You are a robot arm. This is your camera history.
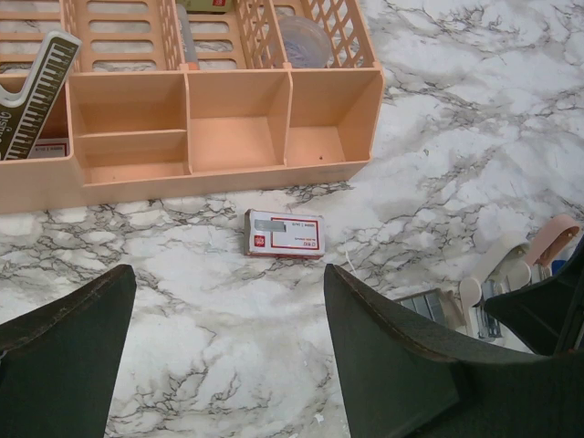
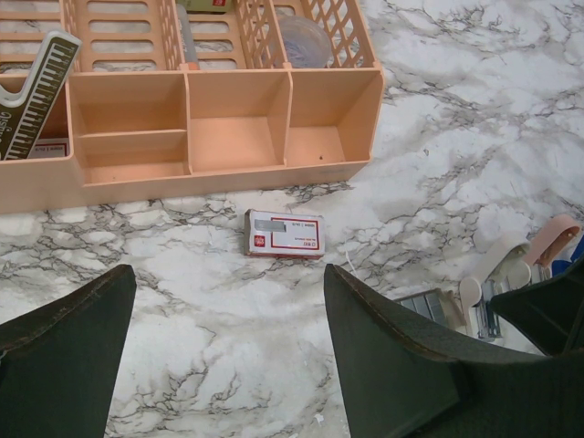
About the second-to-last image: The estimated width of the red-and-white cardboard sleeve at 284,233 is 3.7 centimetres.
